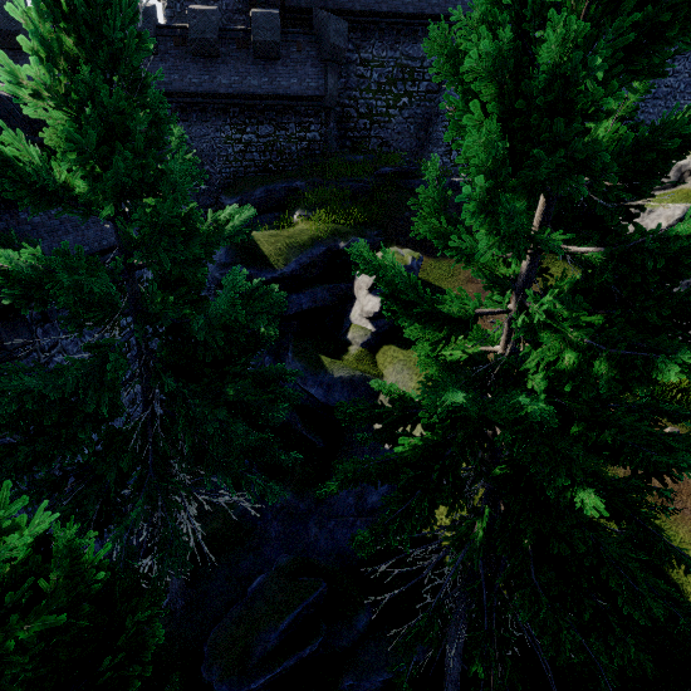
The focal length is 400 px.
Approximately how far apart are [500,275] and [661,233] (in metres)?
2.14

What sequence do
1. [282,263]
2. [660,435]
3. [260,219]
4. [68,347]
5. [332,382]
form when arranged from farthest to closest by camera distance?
[260,219] → [282,263] → [332,382] → [68,347] → [660,435]

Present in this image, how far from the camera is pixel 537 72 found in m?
4.08

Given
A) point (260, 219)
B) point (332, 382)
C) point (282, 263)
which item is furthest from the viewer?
point (260, 219)

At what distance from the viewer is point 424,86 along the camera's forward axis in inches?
972

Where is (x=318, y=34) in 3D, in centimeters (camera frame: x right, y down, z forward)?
(-139, -1562, 2027)

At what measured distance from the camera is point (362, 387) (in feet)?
41.2

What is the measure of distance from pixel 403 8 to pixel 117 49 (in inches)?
935

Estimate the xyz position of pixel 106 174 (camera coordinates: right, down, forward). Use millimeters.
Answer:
(-3032, -2166, 4981)

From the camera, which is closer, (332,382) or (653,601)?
(653,601)

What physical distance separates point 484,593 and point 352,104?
2627 cm

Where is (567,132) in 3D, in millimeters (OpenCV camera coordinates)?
(1768, -1704, 3302)

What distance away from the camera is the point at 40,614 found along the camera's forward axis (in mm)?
2815

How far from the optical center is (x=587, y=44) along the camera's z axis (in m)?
3.53

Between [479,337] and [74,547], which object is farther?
[479,337]

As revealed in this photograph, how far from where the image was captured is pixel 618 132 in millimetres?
4897

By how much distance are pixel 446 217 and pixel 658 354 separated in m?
3.15

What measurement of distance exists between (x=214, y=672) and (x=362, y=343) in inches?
363

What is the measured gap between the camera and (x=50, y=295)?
17.3 ft

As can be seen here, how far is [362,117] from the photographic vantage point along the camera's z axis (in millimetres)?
24870

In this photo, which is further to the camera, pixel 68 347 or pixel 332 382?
pixel 332 382

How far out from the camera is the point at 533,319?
469 centimetres

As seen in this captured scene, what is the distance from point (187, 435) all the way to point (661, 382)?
12.4 meters
